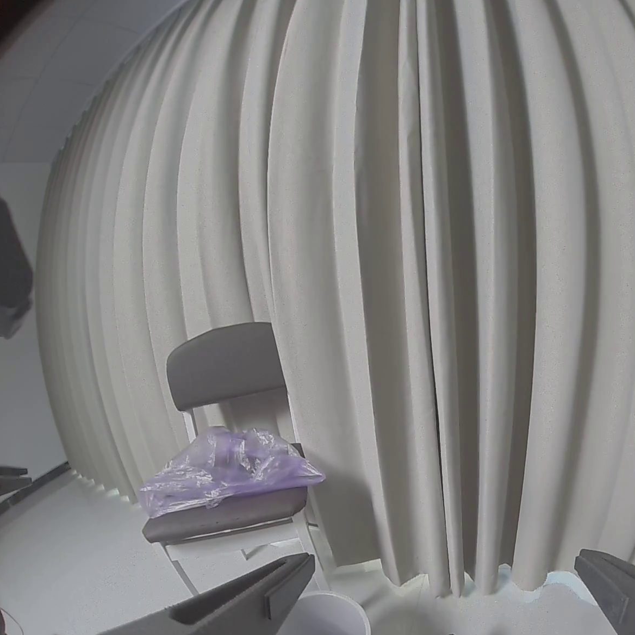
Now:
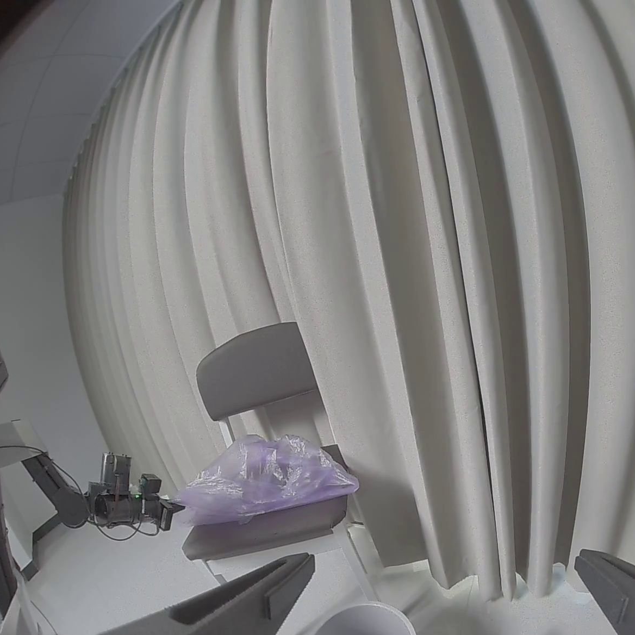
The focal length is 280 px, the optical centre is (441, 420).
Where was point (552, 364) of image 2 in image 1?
[499, 377]
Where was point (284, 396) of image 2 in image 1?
[250, 391]
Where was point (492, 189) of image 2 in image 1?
[461, 222]
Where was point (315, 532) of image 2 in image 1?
[275, 519]
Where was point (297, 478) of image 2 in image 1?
[266, 466]
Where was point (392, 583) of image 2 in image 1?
[344, 582]
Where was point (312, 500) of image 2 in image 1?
[281, 487]
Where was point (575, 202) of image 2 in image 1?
[531, 239]
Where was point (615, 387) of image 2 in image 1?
[554, 400]
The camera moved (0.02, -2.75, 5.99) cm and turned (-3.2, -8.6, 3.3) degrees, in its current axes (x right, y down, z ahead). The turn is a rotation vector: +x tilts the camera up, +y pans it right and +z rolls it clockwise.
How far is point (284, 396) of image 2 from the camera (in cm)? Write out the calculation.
Match in image 1: (250, 391)
Lens distortion: too large to triangulate
Depth ≈ 72.7 cm
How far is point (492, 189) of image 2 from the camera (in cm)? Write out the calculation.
Match in image 1: (461, 222)
Lens distortion: too large to triangulate
Depth ≈ 38.8 cm
